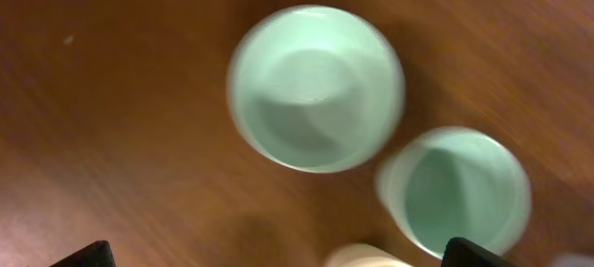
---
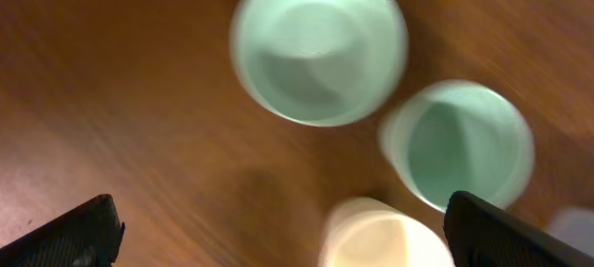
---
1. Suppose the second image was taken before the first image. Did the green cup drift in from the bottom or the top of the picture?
the top
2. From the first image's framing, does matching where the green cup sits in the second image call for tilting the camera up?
no
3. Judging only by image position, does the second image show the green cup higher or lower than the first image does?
higher
